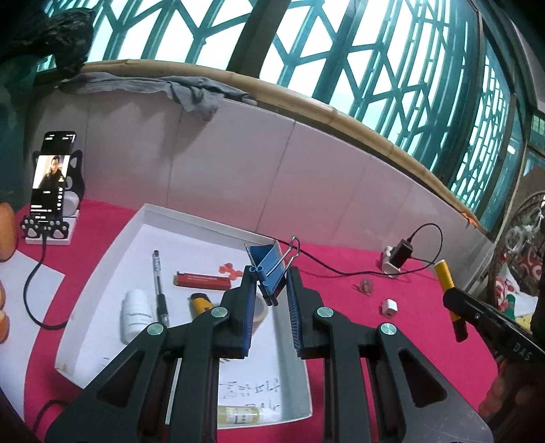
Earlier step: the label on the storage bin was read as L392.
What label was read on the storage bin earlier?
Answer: L392
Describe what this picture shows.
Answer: A black gripper holds a blue binder clip above a white tray of small items on a pink surface, with a phone on a stand to the left and a patterned window lattice behind.
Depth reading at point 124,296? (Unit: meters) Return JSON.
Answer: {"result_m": 0.209}
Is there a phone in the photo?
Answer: Yes, there is.
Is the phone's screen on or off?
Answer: The phone's screen is on.
